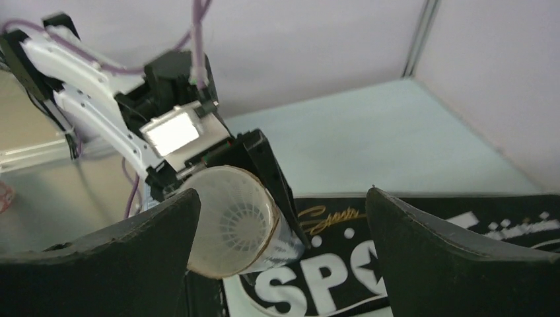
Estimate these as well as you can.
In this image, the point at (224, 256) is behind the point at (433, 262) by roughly 0.085 m.
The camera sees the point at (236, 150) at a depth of 0.259 m.
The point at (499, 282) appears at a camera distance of 0.056 m.
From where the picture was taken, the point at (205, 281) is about 0.509 m away.
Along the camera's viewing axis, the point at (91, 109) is 0.456 m out.
